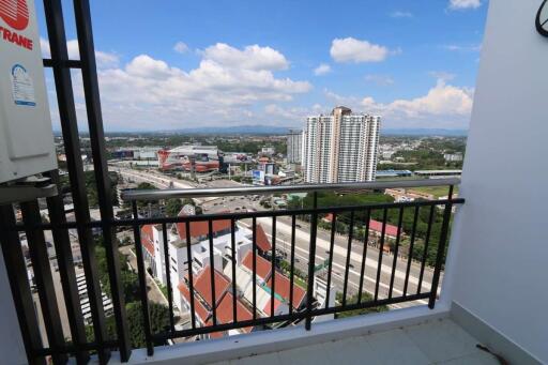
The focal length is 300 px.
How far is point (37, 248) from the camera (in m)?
2.047
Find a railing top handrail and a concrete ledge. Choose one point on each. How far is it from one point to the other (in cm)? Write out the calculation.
Railing top handrail: at (278, 187), depth ≈ 212.4 cm
Concrete ledge: at (285, 338), depth ≈ 229.9 cm
Difference in the image plane ≈ 116.0 cm
Depth difference = 229.9 - 212.4 = 17.5 cm
Distance = √(difference in the image plane² + depth difference²) = √(116.0² + 17.5²) = 117.3 cm
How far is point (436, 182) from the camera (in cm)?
231.8
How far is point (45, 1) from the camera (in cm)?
190.6
